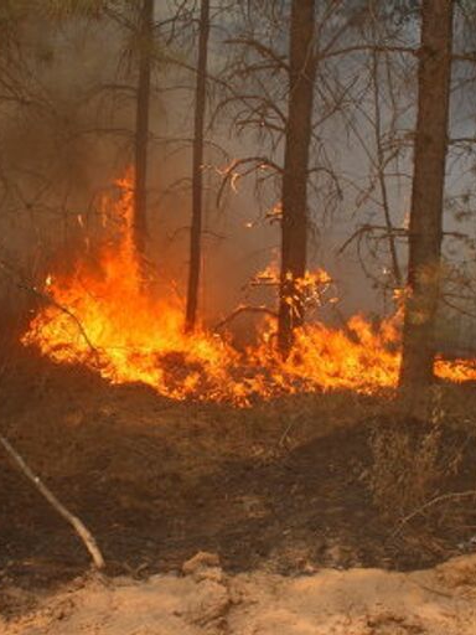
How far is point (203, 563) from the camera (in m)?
5.520
